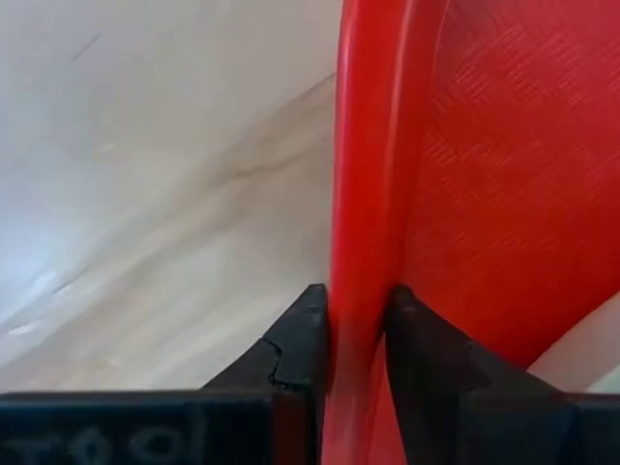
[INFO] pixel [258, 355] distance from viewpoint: 6.8 cm
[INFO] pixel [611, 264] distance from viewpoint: 11.6 cm
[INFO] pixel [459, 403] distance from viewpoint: 6.3 cm
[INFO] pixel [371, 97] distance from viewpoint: 9.4 cm
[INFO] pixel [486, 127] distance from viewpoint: 10.9 cm
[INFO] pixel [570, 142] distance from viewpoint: 10.7 cm
